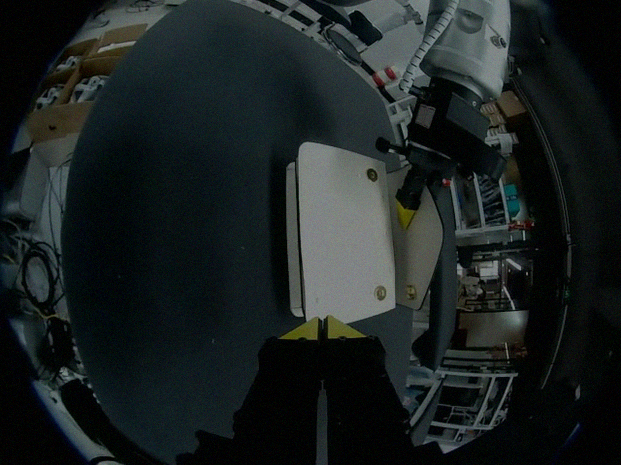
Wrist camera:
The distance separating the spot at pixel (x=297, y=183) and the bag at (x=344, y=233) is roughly 7.4 cm.
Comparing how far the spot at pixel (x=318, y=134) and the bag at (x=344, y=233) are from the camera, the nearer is the bag at (x=344, y=233).
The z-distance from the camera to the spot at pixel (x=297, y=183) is 19.9 cm.
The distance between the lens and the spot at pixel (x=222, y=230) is 19.0 cm.
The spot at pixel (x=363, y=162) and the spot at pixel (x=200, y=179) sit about 19.4 cm from each other.
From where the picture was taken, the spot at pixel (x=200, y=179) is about 17.4 cm away.
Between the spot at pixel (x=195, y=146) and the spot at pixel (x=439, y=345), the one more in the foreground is the spot at pixel (x=195, y=146).
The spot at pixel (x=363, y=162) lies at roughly 24.7 cm from the camera.
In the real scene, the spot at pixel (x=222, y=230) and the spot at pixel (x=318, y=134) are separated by 22.9 cm, point to point.
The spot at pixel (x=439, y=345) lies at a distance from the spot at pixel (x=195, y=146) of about 127.9 cm.
